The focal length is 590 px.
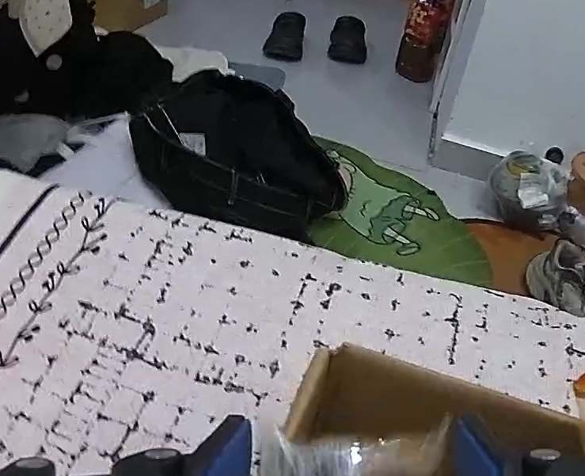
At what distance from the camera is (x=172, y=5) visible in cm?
192.6

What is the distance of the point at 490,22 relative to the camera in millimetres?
1122

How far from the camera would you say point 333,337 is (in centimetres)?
34.5

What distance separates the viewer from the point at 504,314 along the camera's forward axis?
1.214ft

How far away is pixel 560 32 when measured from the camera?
108.4cm

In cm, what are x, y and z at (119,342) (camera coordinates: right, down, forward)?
(-10.2, 5.9, 33.3)

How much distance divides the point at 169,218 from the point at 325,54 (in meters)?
1.428

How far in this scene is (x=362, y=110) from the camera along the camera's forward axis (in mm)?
1495

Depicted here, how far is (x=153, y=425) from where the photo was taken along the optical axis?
11.61 inches

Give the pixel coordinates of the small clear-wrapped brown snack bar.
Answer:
[351, 464]

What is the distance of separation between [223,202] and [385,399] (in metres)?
0.721

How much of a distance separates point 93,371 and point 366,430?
162mm

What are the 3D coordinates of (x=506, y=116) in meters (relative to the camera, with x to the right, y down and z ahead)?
(0.472, -0.281, 1.243)

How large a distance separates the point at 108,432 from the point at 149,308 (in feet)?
0.287

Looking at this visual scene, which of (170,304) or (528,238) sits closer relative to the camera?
(170,304)

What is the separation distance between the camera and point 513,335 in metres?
0.356

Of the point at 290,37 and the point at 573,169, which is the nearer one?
the point at 573,169
